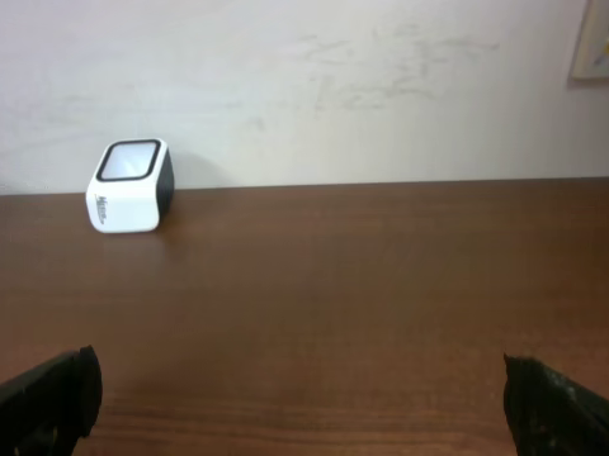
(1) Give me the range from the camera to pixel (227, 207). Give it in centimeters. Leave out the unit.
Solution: 58.6
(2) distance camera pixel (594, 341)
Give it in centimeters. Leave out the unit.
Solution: 33.5
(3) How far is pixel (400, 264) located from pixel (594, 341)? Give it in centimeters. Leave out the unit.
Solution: 17.8
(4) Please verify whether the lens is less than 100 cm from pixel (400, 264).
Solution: Yes
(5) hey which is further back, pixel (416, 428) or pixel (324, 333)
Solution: pixel (324, 333)
